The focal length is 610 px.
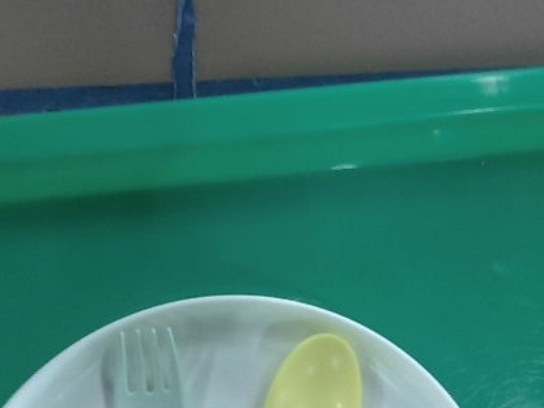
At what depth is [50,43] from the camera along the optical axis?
0.726 feet

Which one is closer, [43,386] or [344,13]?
[43,386]

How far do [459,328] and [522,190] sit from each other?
0.058 meters

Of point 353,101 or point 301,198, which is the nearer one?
point 353,101

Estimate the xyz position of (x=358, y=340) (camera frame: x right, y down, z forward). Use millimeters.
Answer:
(30, 47, 207)

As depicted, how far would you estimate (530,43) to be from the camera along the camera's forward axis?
23.8cm

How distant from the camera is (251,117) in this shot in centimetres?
19.4

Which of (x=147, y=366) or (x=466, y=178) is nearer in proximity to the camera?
(x=147, y=366)

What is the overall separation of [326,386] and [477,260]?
7.5 centimetres

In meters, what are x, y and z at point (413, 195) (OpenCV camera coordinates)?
(0.053, -0.003, 0.230)

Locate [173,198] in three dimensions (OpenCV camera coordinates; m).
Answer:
(-0.036, -0.002, 0.220)

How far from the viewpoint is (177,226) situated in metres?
0.220

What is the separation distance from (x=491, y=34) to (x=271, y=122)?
101 millimetres

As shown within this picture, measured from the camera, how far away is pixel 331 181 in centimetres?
22.7

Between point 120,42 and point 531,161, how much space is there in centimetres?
16.0

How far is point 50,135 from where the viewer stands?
0.188 metres

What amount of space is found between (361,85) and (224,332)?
0.313ft

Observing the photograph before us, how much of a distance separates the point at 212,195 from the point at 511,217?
0.113m

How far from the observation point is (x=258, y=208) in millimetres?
223

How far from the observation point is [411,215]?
22.9cm

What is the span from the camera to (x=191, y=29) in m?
0.225
